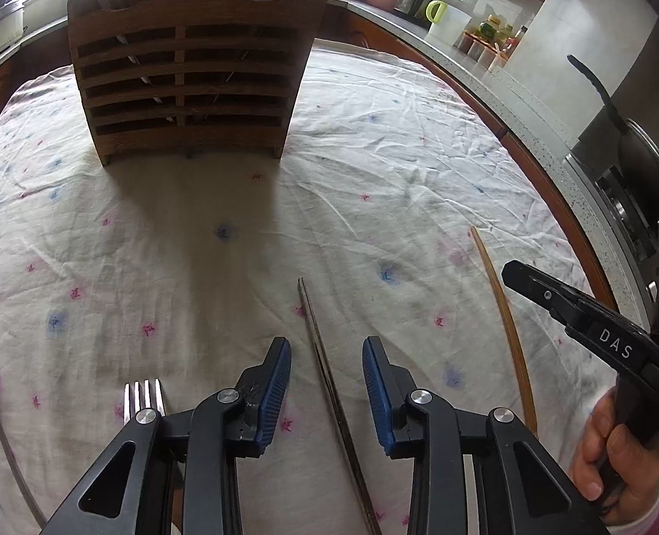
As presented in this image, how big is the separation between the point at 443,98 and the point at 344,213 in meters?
0.36

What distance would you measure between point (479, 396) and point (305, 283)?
4.96 inches

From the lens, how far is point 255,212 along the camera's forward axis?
160 mm

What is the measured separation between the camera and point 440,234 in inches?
7.82

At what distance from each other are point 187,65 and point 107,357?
0.520 ft

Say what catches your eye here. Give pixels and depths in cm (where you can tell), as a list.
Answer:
- metal chopstick (331,385): 12.4 cm
- pan (634,167)
- wooden utensil holder (188,75): 11.8 cm
- fork (144,395): 9.5 cm
- flowered tablecloth (384,157): 22.8 cm

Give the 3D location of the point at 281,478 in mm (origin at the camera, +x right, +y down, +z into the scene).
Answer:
(-21, 91, 95)

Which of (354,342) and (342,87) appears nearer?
(354,342)

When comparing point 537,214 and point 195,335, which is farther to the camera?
point 537,214

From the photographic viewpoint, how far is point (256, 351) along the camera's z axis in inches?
4.79

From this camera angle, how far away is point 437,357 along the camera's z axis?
14.7 centimetres

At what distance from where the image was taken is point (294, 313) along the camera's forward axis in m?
0.14

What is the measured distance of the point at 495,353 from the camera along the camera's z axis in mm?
160

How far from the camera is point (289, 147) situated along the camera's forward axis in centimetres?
19.9

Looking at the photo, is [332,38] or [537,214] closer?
[537,214]

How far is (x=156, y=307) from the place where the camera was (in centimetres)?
11.6

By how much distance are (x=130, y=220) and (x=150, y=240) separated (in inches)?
0.86

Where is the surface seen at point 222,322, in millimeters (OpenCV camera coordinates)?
(-50, 26, 124)
